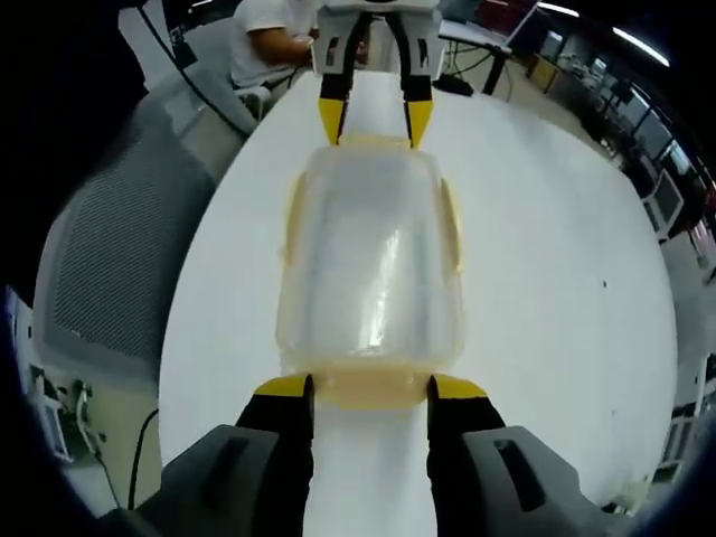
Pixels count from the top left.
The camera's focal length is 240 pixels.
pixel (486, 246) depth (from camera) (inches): 9.3
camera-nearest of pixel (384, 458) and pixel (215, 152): pixel (384, 458)
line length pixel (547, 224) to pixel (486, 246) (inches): 5.2
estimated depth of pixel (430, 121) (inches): 12.9
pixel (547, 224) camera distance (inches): 10.2
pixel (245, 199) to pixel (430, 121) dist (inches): 12.2
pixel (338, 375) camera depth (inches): 4.5
